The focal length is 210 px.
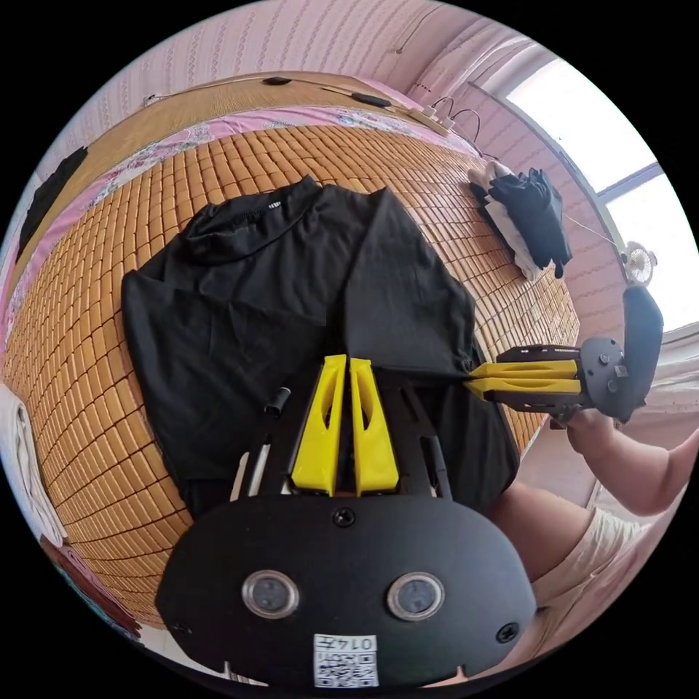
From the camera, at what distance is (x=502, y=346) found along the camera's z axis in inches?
12.69

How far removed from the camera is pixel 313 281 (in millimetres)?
229

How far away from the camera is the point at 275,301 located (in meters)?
0.213

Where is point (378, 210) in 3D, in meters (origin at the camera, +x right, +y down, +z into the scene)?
(0.041, -0.211, 0.250)

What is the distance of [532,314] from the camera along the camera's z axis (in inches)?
15.34

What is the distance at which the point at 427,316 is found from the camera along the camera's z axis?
0.865ft

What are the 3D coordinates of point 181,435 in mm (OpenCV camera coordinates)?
(-169, 78, 154)

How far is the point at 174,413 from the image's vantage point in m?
0.156

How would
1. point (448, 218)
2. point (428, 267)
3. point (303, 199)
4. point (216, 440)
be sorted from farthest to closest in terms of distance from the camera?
point (448, 218), point (428, 267), point (303, 199), point (216, 440)

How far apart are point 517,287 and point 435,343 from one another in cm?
34.1

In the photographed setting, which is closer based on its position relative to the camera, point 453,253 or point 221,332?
point 221,332

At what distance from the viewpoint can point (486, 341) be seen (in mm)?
306

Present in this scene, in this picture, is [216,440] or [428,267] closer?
[216,440]

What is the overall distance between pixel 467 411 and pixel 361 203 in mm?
335

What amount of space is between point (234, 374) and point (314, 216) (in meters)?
0.216

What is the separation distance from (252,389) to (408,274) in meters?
0.241

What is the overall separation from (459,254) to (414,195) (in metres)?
0.146

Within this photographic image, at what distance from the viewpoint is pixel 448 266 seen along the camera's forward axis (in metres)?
0.304

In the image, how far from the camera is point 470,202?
0.378 meters

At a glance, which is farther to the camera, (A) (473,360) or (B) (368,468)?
(A) (473,360)

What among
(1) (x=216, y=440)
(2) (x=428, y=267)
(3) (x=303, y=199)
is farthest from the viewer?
(2) (x=428, y=267)

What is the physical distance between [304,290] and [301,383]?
155 mm

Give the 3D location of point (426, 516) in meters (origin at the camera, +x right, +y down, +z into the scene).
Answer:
(0.021, 0.044, 0.045)
